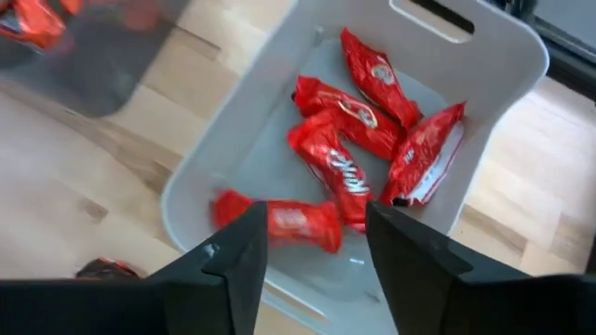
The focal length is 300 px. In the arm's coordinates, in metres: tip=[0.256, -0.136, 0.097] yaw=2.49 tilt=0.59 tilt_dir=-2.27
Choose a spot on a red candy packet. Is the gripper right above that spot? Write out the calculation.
Red candy packet: at (303, 222)
Going straight down, the gripper lands at: (309, 224)
Gap right in the image ≈ -0.004 m
Gap up in the image ≈ 0.001 m
Image right, in the arm's axes = (cos(yaw), sin(yaw)) = (cos(2.49), sin(2.49)) = (-0.795, 0.606)
Image up, in the arm's axes = (-sin(yaw), cos(yaw)) = (-0.606, -0.795)
Move = gap right · image right + gap up · image up = -0.004 · (-0.795, 0.606) + 0.001 · (-0.606, -0.795) = (0.003, -0.003) m
Goal = tip + move = (0.256, -0.136) + (0.003, -0.003) = (0.259, -0.139) m
Length of the move = √(0.003² + (-0.003)²) = 0.004 m
Lined up (within 0.02 m)? 0.004 < 0.02, so yes
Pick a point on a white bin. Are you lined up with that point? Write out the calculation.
White bin: at (482, 71)
Going straight down, the gripper lands at: (309, 224)
Gap right in the image ≈ 0.111 m
Gap up in the image ≈ 0.096 m
Image right, in the arm's axes = (cos(yaw), sin(yaw)) = (cos(2.49), sin(2.49)) = (-0.795, 0.606)
Image up, in the arm's axes = (-sin(yaw), cos(yaw)) = (-0.606, -0.795)
Move = gap right · image right + gap up · image up = 0.111 · (-0.795, 0.606) + 0.096 · (-0.606, -0.795) = (-0.146, -0.009) m
Goal = tip + move = (0.256, -0.136) + (-0.146, -0.009) = (0.110, -0.145) m
Length of the move = √((-0.146)² + (-0.009)²) = 0.146 m
Lined up (within 0.02 m)? 0.146 ≥ 0.02, so no
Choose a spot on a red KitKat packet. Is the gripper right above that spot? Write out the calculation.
Red KitKat packet: at (363, 124)
Going straight down, the gripper lands at: (309, 224)
Gap right in the image ≈ 0.038 m
Gap up in the image ≈ 0.068 m
Image right, in the arm's axes = (cos(yaw), sin(yaw)) = (cos(2.49), sin(2.49)) = (-0.795, 0.606)
Image up, in the arm's axes = (-sin(yaw), cos(yaw)) = (-0.606, -0.795)
Move = gap right · image right + gap up · image up = 0.038 · (-0.795, 0.606) + 0.068 · (-0.606, -0.795) = (-0.071, -0.031) m
Goal = tip + move = (0.256, -0.136) + (-0.071, -0.031) = (0.185, -0.167) m
Length of the move = √((-0.071)² + (-0.031)²) = 0.077 m
Lined up (within 0.02 m)? 0.077 ≥ 0.02, so no
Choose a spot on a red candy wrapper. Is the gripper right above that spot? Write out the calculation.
Red candy wrapper: at (371, 70)
Going straight down, the gripper lands at: (309, 224)
Gap right in the image ≈ 0.045 m
Gap up in the image ≈ 0.109 m
Image right, in the arm's axes = (cos(yaw), sin(yaw)) = (cos(2.49), sin(2.49)) = (-0.795, 0.606)
Image up, in the arm's axes = (-sin(yaw), cos(yaw)) = (-0.606, -0.795)
Move = gap right · image right + gap up · image up = 0.045 · (-0.795, 0.606) + 0.109 · (-0.606, -0.795) = (-0.102, -0.059) m
Goal = tip + move = (0.256, -0.136) + (-0.102, -0.059) = (0.154, -0.195) m
Length of the move = √((-0.102)² + (-0.059)²) = 0.118 m
Lined up (within 0.02 m)? 0.118 ≥ 0.02, so no
